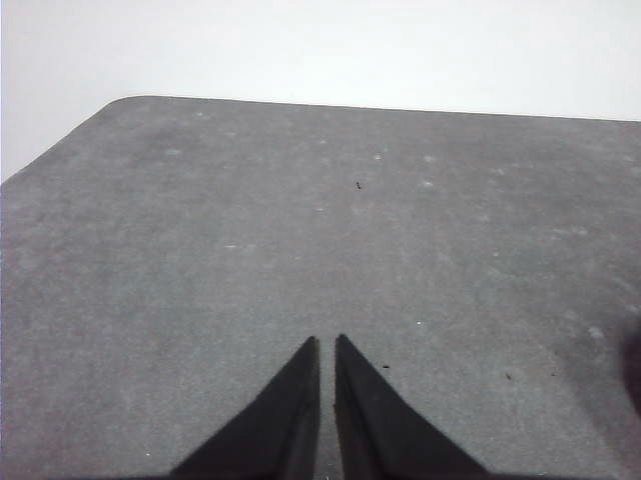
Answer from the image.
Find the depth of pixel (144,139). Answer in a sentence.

The depth is 560 mm.

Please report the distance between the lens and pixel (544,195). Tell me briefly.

About 489 mm from the camera.

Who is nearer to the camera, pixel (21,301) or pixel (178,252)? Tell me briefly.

pixel (21,301)

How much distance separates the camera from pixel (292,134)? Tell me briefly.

About 605 mm from the camera.

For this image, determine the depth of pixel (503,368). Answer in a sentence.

It's about 278 mm away.

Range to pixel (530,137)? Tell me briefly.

645 mm from the camera.

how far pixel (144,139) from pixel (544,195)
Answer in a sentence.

I'd say 468 mm.

